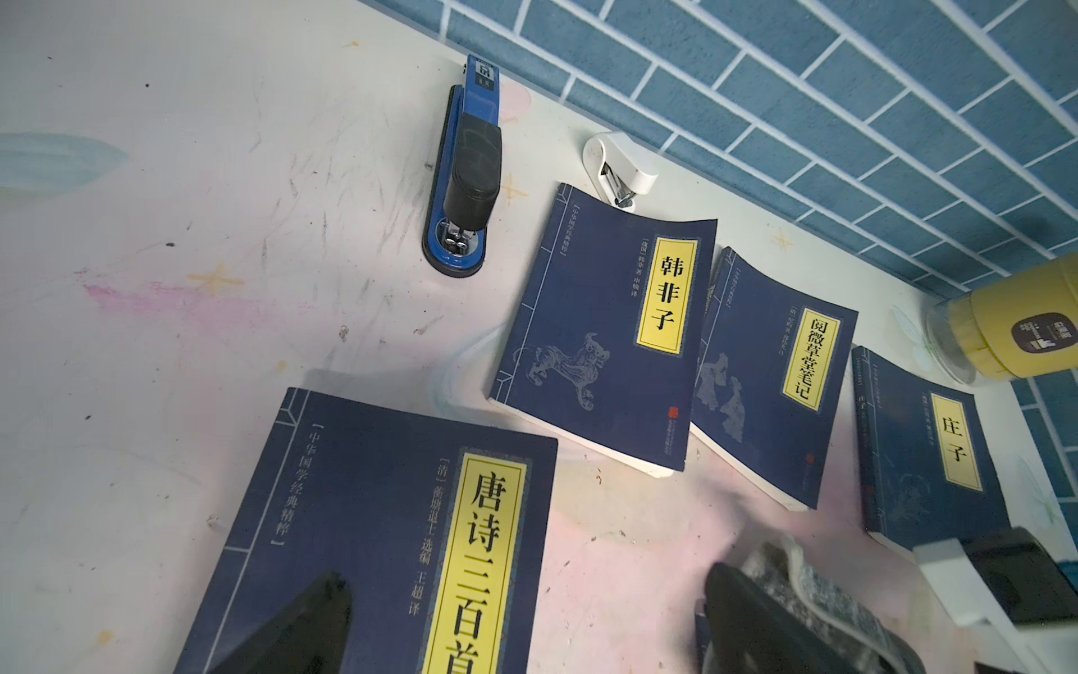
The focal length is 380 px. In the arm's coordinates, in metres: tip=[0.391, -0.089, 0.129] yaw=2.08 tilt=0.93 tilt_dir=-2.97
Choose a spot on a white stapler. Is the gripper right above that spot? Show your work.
White stapler: at (619, 164)
Spot straight below the gripper: (451, 553)
Error right in the image ≈ 0.114 m
Error up in the image ≈ 0.257 m
Image right, in the arm's axes = (cos(yaw), sin(yaw)) = (cos(2.08), sin(2.08)) = (-0.487, 0.873)
Image up, in the arm's axes = (-sin(yaw), cos(yaw)) = (-0.873, -0.487)
Move = error right × image right + error up × image up = 0.114 × (-0.487, 0.873) + 0.257 × (-0.873, -0.487) = (-0.280, -0.026) m
Target = tip + move = (0.391, -0.089) + (-0.280, -0.026) = (0.111, -0.115) m
Length of the move = √((-0.280)² + (-0.026)²) = 0.281 m
Lined up (within 0.02 m)? 0.281 ≥ 0.02, so no
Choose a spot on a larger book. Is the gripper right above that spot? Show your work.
Larger book: at (379, 563)
Spot straight below the gripper: (451, 553)
Error right in the image ≈ -0.028 m
Error up in the image ≈ -0.003 m
Image right, in the arm's axes = (cos(yaw), sin(yaw)) = (cos(2.08), sin(2.08)) = (-0.487, 0.873)
Image up, in the arm's axes = (-sin(yaw), cos(yaw)) = (-0.873, -0.487)
Move = error right × image right + error up × image up = -0.028 × (-0.487, 0.873) + (-0.003) × (-0.873, -0.487) = (0.016, -0.023) m
Target = tip + move = (0.391, -0.089) + (0.016, -0.023) = (0.407, -0.112) m
Length of the move = √(0.016² + (-0.023)²) = 0.028 m
Lined up (within 0.02 m)? 0.028 ≥ 0.02, so no
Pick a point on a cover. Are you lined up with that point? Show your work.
Cover: at (776, 335)
Spot straight below the gripper: (451, 553)
Error right in the image ≈ 0.277 m
Error up in the image ≈ 0.153 m
Image right, in the arm's axes = (cos(yaw), sin(yaw)) = (cos(2.08), sin(2.08)) = (-0.487, 0.873)
Image up, in the arm's axes = (-sin(yaw), cos(yaw)) = (-0.873, -0.487)
Move = error right × image right + error up × image up = 0.277 × (-0.487, 0.873) + 0.153 × (-0.873, -0.487) = (-0.268, 0.167) m
Target = tip + move = (0.391, -0.089) + (-0.268, 0.167) = (0.123, 0.078) m
Length of the move = √((-0.268)² + 0.167²) = 0.316 m
Lined up (within 0.02 m)? 0.316 ≥ 0.02, so no
